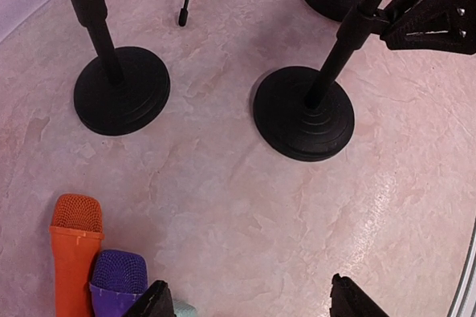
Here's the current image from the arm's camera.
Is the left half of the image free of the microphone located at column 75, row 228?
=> no
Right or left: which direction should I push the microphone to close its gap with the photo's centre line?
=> right
